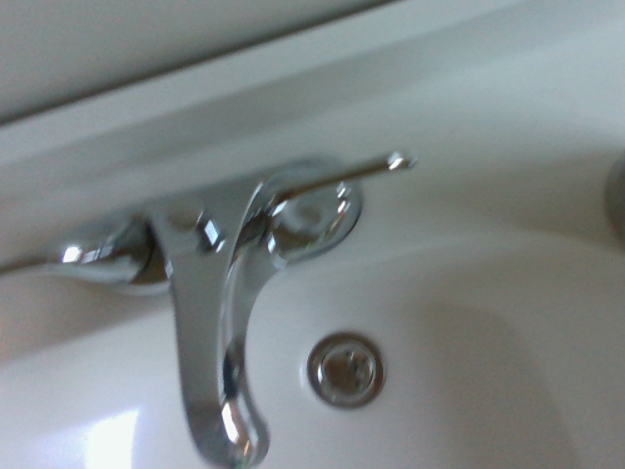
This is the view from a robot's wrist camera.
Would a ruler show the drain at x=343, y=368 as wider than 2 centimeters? yes
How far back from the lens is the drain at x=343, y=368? roughly 0.395 meters
